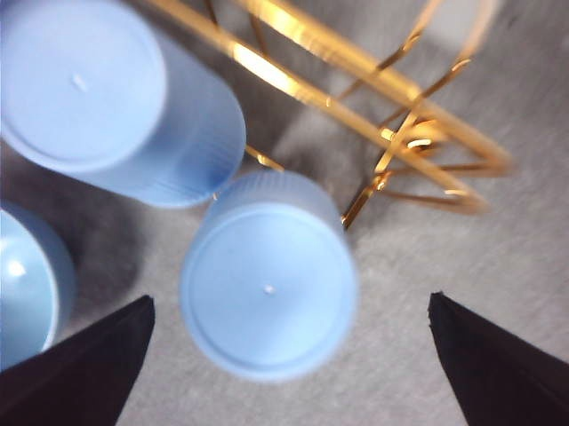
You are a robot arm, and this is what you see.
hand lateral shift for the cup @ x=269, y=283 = left by 0.8 centimeters
